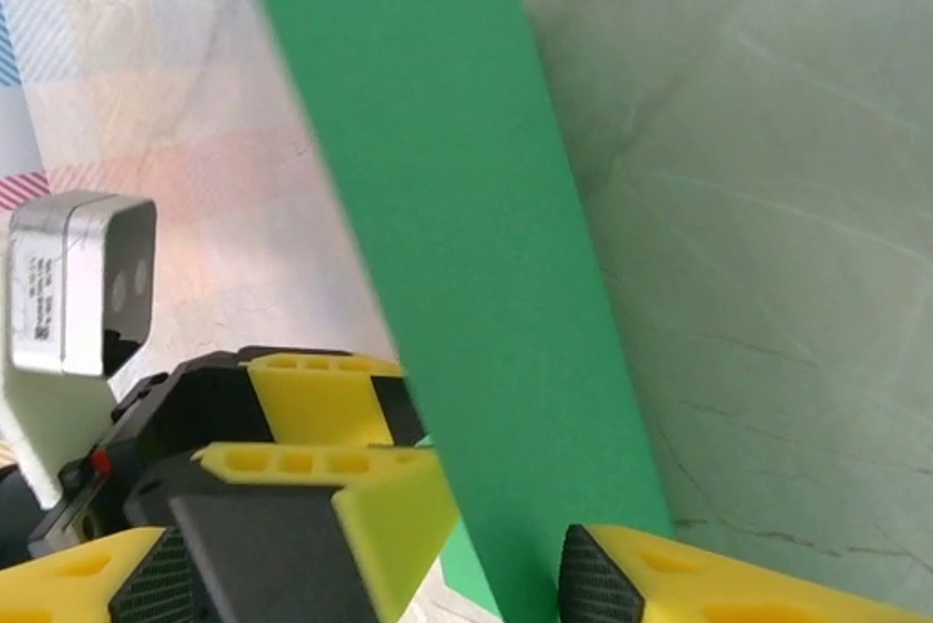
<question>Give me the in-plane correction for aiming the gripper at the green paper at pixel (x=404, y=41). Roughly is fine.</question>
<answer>0 centimetres right and 6 centimetres up should do it.</answer>
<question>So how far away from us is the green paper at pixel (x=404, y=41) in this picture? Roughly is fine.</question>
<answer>That's 11 centimetres.</answer>
